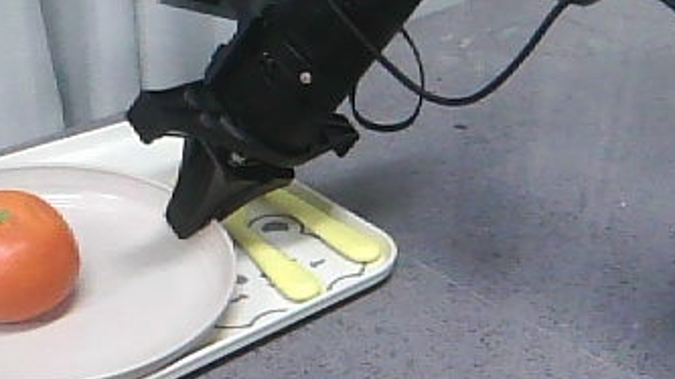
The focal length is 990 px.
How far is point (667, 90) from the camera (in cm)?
84.1
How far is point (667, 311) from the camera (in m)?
0.571
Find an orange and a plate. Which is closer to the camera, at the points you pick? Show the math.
Orange: at (1, 248), depth ≈ 49.1 cm
Plate: at (155, 288), depth ≈ 56.6 cm
Compare the depths: 49.1 < 56.6
Answer: orange
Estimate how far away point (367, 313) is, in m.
0.558
